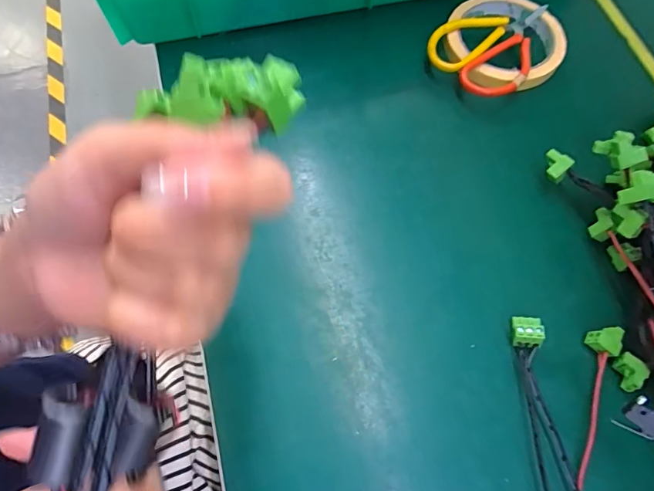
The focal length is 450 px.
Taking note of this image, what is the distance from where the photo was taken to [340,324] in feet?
0.940

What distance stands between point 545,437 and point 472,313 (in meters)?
0.079

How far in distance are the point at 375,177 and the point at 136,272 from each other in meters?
0.234

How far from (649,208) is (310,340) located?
215 mm

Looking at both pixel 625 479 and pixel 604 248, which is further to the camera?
pixel 604 248

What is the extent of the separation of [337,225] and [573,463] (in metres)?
0.199

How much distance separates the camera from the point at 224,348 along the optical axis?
269 millimetres

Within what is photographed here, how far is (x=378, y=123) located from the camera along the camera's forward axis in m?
0.357

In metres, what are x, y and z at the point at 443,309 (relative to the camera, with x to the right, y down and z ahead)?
(0.075, 0.041, 0.293)

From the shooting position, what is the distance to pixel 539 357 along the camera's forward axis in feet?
0.943

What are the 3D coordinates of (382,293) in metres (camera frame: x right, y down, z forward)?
(0.036, 0.032, 0.295)

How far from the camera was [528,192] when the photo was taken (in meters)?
0.333

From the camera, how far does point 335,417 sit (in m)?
0.264

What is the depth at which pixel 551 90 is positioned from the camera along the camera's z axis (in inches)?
14.67

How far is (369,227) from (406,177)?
5.2 cm

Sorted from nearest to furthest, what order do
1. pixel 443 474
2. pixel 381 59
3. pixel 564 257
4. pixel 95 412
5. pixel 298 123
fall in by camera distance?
pixel 95 412
pixel 443 474
pixel 564 257
pixel 298 123
pixel 381 59

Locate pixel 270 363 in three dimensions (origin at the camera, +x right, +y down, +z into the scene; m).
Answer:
(-0.035, 0.072, 0.272)

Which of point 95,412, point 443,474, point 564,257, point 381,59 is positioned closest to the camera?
point 95,412

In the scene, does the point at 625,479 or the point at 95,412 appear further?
the point at 625,479

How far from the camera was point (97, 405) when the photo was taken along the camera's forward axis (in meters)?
0.143

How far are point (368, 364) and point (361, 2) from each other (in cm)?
30.8

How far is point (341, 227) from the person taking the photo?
12.43 inches
